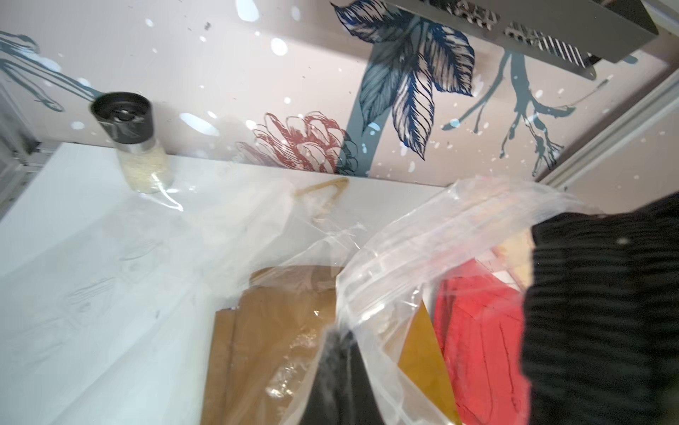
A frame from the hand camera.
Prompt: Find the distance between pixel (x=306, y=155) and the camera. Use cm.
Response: ~53.2 centimetres.

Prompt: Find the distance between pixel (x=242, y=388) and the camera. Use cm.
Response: ~27.0 centimetres.

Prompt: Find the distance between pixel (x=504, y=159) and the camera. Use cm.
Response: ~66.5 centimetres.

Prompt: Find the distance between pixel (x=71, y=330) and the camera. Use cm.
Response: ~26.5 centimetres.

